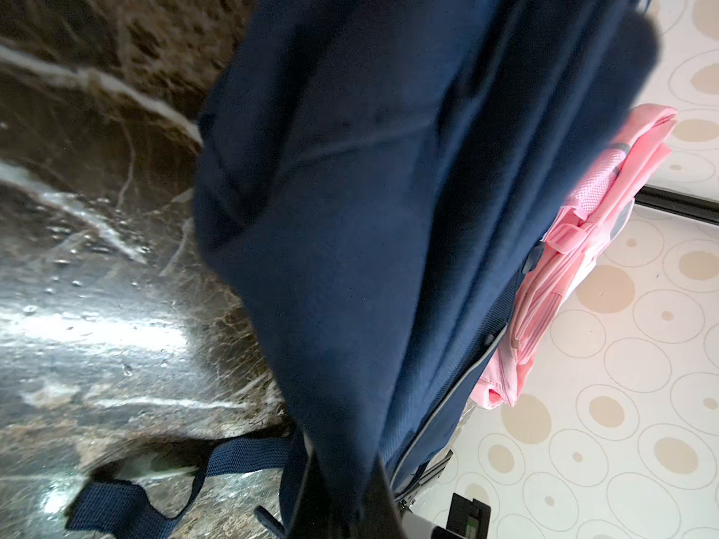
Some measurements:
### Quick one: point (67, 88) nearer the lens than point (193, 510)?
yes

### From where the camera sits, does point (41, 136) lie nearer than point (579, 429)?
yes

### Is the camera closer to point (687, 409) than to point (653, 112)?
no

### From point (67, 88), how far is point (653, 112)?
approx. 0.540m

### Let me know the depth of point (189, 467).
approx. 0.169m

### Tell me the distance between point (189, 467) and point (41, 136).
approx. 0.166m

